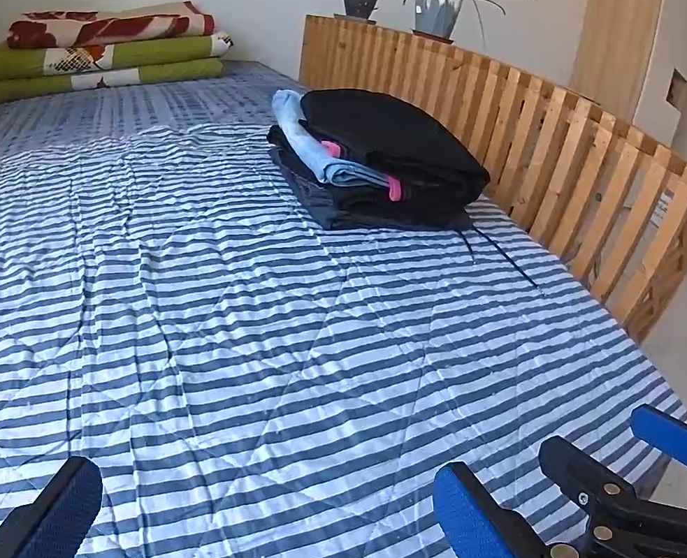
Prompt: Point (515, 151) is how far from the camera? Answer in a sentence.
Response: Point (515, 151) sits about 902 millimeters away.

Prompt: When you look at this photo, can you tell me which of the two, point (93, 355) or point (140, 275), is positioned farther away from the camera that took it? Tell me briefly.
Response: Point (140, 275), by depth.

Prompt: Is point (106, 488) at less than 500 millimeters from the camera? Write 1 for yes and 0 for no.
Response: 1

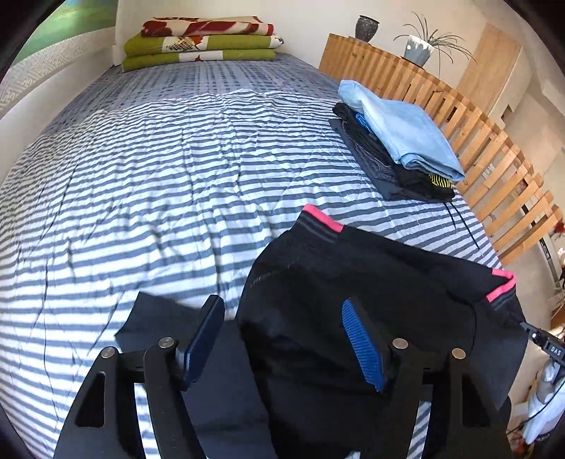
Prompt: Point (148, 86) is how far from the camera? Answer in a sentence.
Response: Point (148, 86) sits about 515 millimeters away.

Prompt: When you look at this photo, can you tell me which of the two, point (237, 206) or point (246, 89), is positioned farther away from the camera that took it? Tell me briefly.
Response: Point (246, 89), by depth.

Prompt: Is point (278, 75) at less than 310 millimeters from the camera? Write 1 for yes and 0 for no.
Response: 0

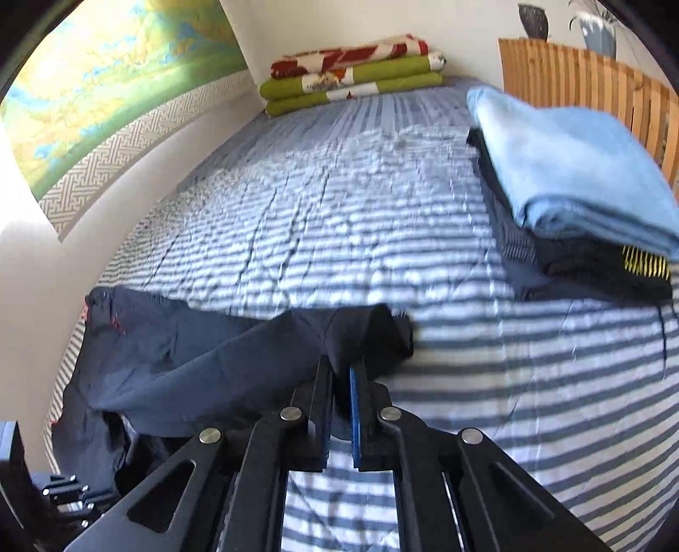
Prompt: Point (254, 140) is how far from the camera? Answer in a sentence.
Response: Point (254, 140) sits about 842 millimeters away.

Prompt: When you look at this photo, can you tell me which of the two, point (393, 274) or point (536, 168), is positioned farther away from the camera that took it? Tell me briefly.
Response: Point (393, 274), by depth.

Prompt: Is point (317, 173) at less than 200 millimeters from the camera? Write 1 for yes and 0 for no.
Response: 0

